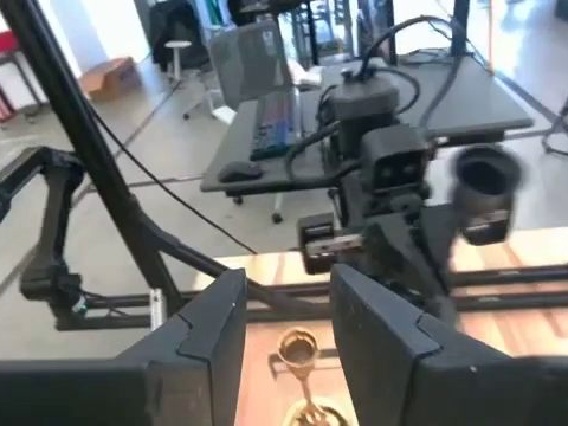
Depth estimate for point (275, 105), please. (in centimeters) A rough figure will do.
128 cm.
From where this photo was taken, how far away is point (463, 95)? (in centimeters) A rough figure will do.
98 cm.
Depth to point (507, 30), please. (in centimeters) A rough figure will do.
429 cm.
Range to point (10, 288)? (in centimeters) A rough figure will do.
225 cm.
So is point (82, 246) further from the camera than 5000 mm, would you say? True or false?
False.
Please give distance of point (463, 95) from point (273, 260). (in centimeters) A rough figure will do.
62 cm.
